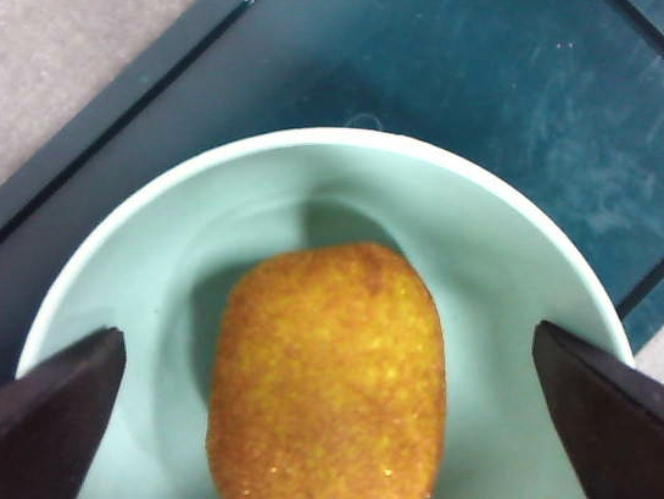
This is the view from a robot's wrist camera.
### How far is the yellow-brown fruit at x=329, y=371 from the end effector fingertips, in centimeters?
0.9cm

